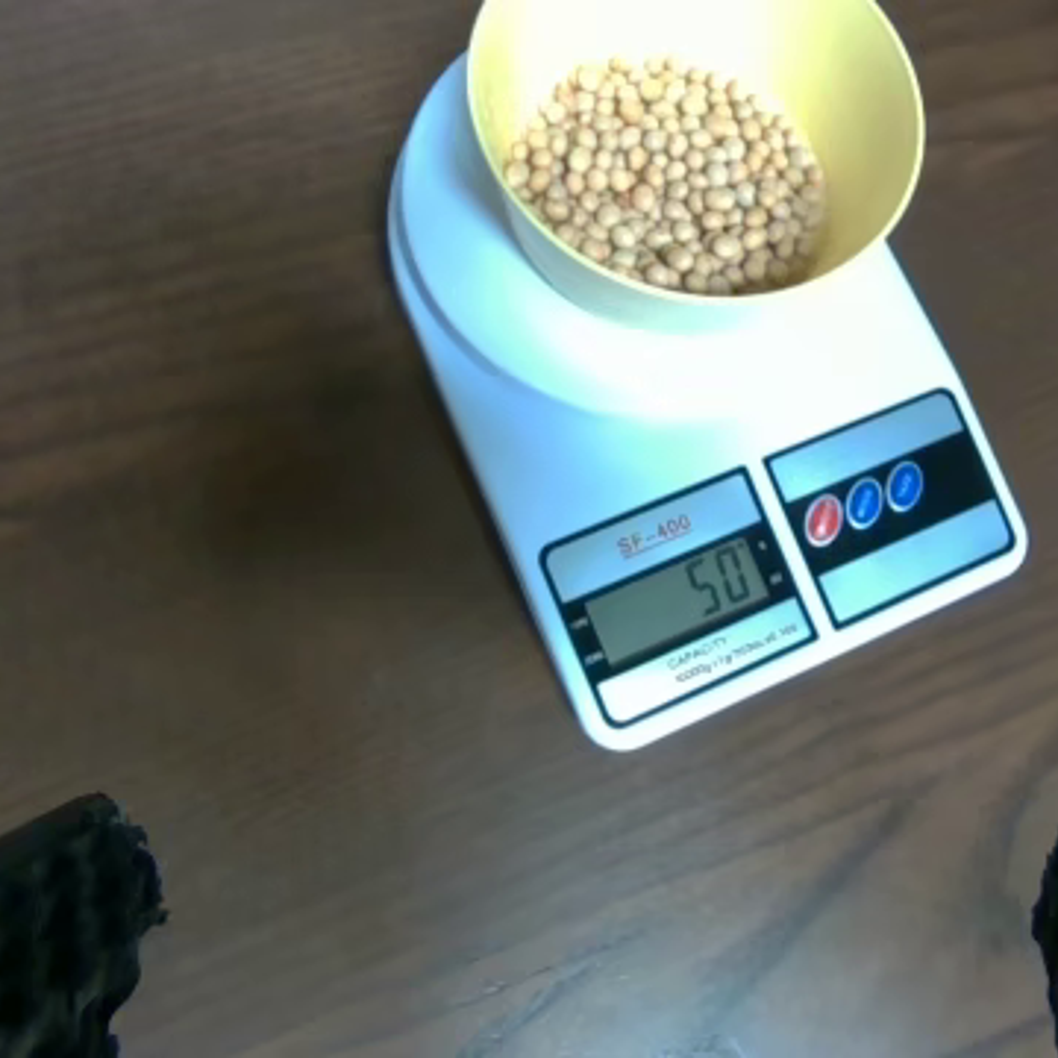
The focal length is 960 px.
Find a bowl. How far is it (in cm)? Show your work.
Pixel: (815, 54)
Opposite edges: (489, 166), (918, 166)
Size in pixels = 918 - 489 = 429 px
True size: about 11.4 cm
Distance from the camera = focal length * true size / size in pixels = 960 * 11.4 / 429 = 25.5 cm
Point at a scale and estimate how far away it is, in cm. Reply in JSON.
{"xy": [745, 486], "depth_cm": 28.0}
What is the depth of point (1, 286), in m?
0.29
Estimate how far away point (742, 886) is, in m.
0.27
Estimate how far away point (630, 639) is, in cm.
26.9
